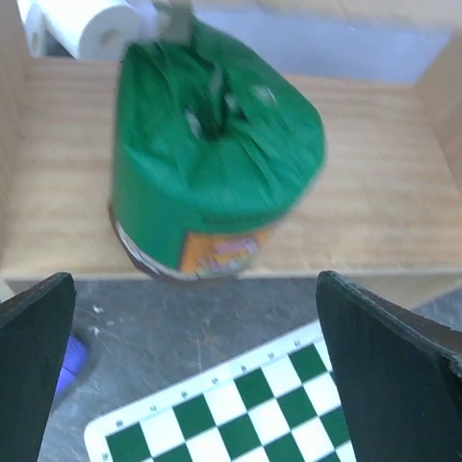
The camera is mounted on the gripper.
- sideways offset of the green canister from fingertips (m; count right as positive): 0.009
- the green canister depth (m): 0.197
